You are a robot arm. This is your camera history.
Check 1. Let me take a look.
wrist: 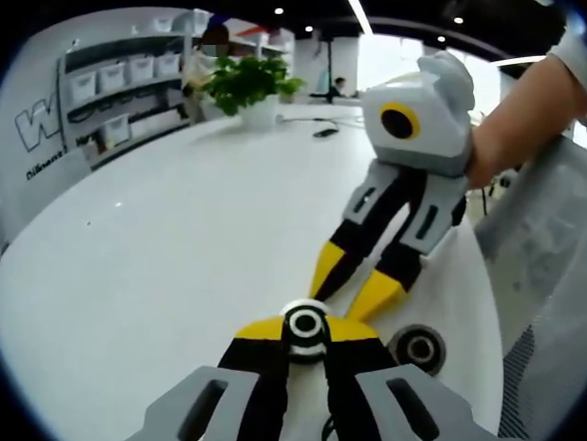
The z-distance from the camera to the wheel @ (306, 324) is 4.8 inches.
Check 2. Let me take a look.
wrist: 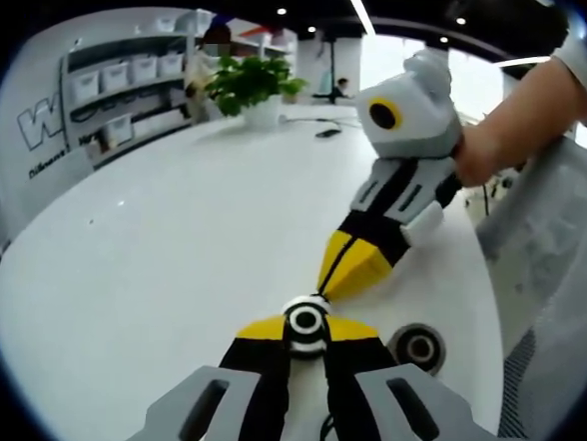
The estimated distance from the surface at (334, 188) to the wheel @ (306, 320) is 8.6 inches.
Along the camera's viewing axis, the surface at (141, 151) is 27.8 inches out.
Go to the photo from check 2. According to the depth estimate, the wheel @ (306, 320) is 4.9 inches from the camera.
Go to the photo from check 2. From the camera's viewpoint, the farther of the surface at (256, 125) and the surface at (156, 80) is the surface at (156, 80).
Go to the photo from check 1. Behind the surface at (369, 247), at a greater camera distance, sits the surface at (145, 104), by 64.2 inches.
